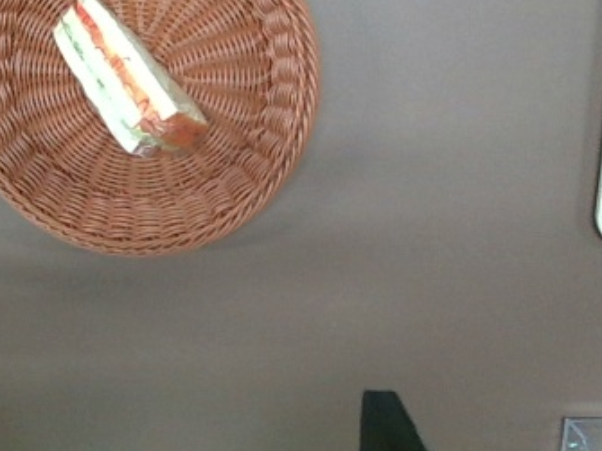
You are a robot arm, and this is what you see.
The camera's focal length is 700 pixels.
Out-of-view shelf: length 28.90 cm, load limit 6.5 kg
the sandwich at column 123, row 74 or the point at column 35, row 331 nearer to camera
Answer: the sandwich at column 123, row 74
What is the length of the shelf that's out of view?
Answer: The shelf is 28.90 cm long.
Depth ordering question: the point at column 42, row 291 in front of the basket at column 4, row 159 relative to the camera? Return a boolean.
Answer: false
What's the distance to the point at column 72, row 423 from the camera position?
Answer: roughly 0.685 m
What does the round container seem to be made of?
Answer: Woven wicker
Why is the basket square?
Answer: The basket isn't square; it has a rounded shape.
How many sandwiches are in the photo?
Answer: There is one sandwich.
